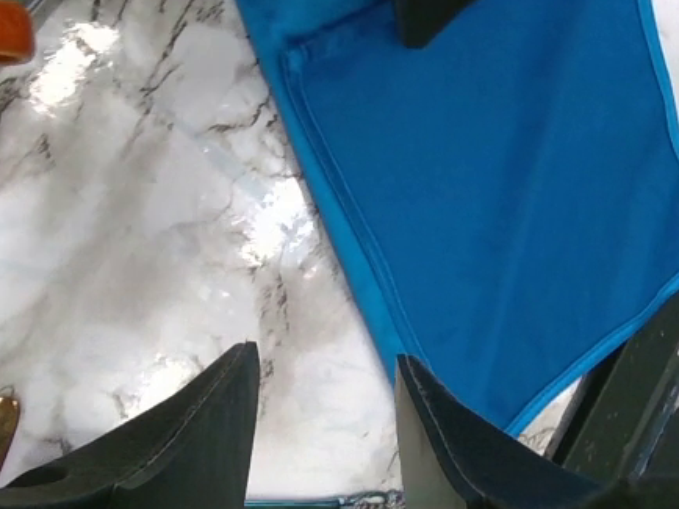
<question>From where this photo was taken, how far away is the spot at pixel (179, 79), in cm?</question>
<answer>It's about 23.4 cm away.</answer>
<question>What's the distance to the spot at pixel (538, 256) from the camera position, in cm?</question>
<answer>That's 32.0 cm.</answer>
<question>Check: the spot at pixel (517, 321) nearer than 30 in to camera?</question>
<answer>Yep</answer>
